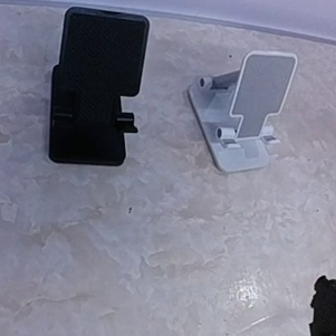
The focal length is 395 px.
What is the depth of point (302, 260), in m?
0.35
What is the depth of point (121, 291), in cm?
29.1
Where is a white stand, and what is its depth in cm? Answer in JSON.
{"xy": [247, 109], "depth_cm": 36.9}
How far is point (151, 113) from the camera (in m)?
0.41
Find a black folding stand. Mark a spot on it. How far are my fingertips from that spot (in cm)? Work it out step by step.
Where the fingertips would meet: pixel (146, 311), depth: about 9.4 cm
Black folding stand: pixel (96, 87), depth: about 31.7 cm
Forward = object depth - fingertip depth = 31.7 - 9.4 = 22.3 cm
Right of the fingertips: about -3.8 cm
Down from the fingertips: about -7.3 cm
Straight-line distance = sqrt(forward^2 + right^2 + down^2) = sqrt(22.3^2 + (-3.8)^2 + (-7.3)^2) = 23.8 cm
